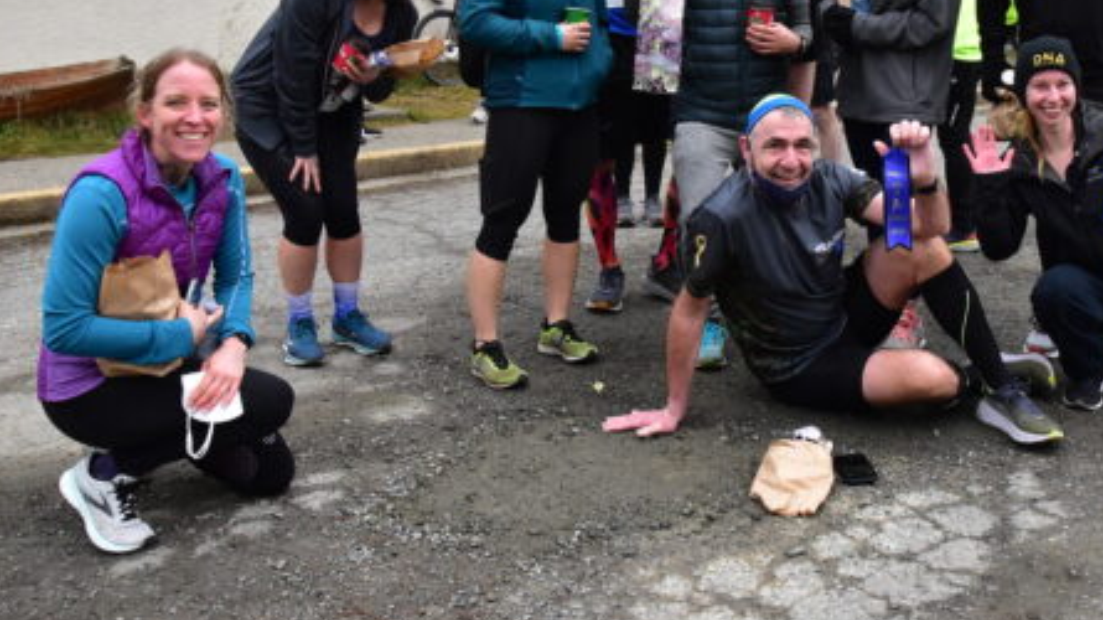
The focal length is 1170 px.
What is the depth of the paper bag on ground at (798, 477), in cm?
327.1
